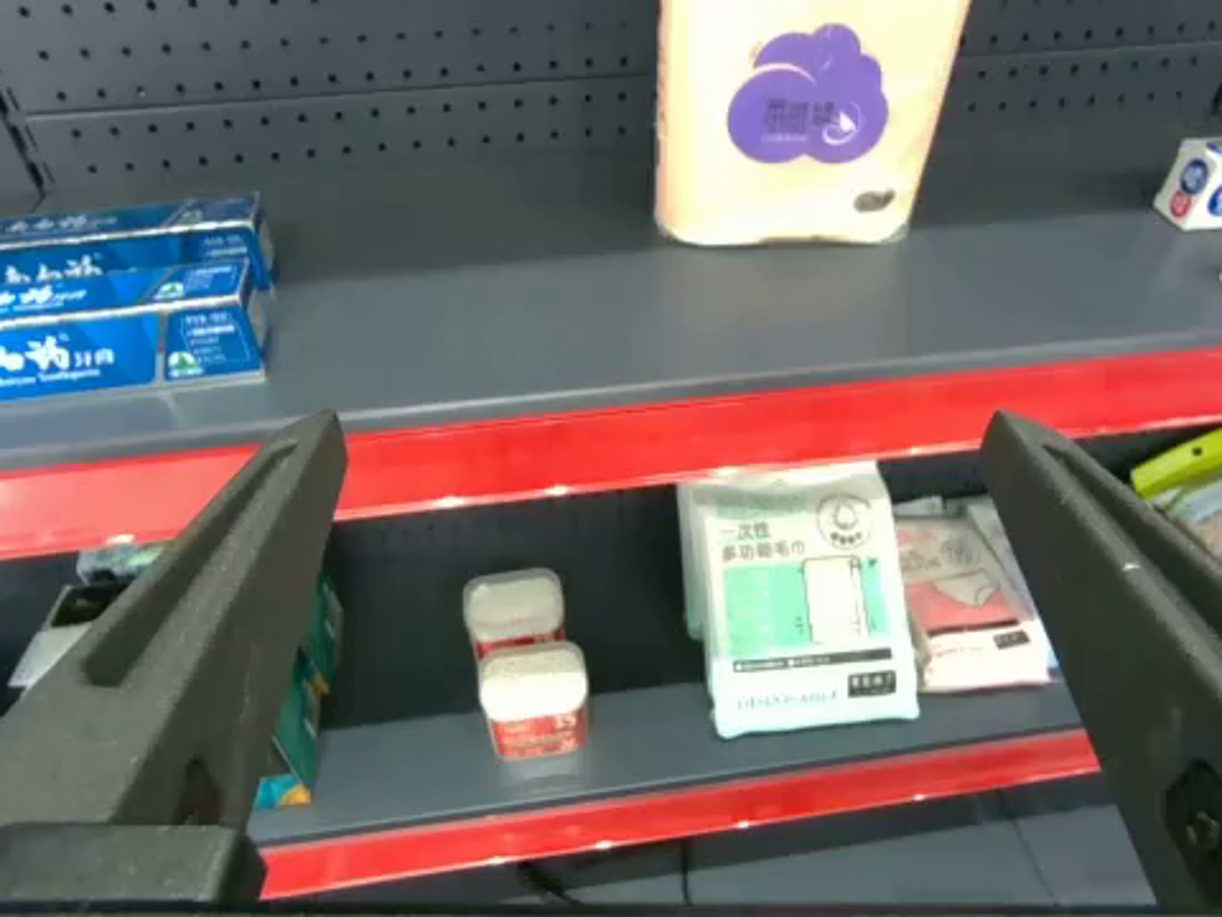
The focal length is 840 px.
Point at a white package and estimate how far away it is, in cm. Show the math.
Pixel: (795, 594)
Endpoints: (697, 611), (900, 588)
Apparent size = √((900 - 697)² + (611 - 588)²) = 204 px
Real size ≈ 17.8 cm
Distance = focal length × real size / apparent size = 840 × 17.8 / 204 = 73.3 cm
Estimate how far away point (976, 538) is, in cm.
81.8
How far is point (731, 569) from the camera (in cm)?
71.7
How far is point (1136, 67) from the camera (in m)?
0.664
